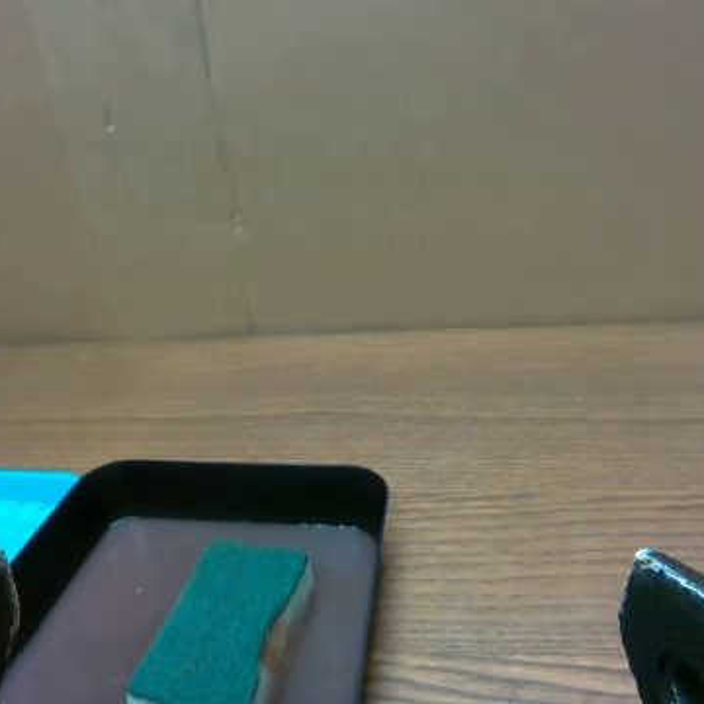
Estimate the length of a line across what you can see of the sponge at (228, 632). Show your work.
True size: about 5.5 cm
Edge pixels: (172, 610), (283, 654)
Apparent size = sqrt((283 - 172)^2 + (654 - 610)^2) = 119 px
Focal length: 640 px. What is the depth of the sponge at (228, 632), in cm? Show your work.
Distance = focal length * true size / apparent size = 640 * 5.5 / 119 = 29.6 cm
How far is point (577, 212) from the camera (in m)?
0.549
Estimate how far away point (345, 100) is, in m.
0.536
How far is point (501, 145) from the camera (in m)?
0.533
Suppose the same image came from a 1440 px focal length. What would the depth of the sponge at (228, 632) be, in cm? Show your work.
Distance = focal length * true size / apparent size = 1440 * 5.5 / 119 = 66.6 cm
